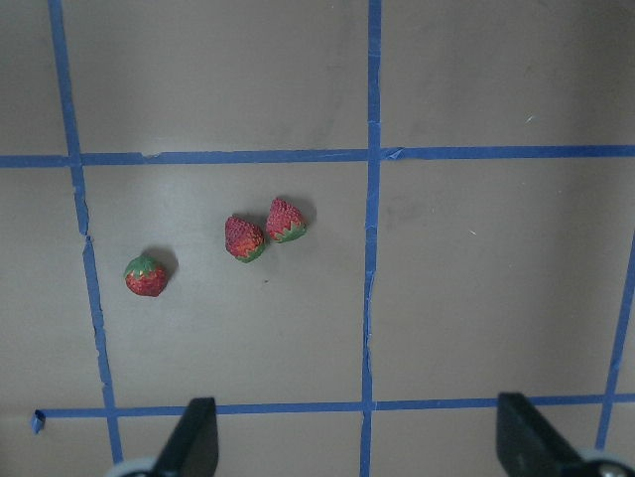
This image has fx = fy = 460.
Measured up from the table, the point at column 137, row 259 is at 1.6 cm.
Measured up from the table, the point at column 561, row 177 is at 0.0 cm.
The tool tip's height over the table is 24.2 cm.
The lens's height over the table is 38.2 cm.
